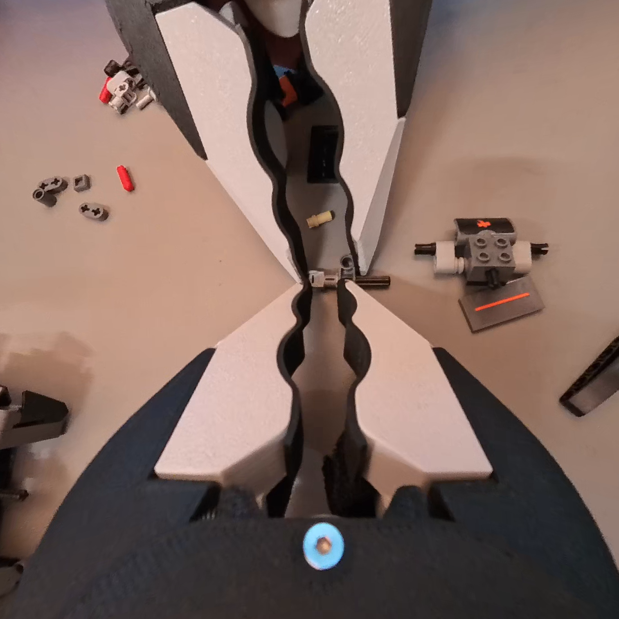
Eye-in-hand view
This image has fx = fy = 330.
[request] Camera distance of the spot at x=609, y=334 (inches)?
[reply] Estimated at 5.2 inches.
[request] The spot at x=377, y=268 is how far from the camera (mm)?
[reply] It's about 157 millimeters away.
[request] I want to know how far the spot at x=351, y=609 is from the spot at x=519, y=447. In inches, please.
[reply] That's roughly 1.8 inches.
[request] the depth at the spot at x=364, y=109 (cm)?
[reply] Estimated at 10.8 centimeters.
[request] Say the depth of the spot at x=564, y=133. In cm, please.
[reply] Around 15.4 centimeters.
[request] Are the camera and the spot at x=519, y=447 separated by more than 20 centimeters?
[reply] No.
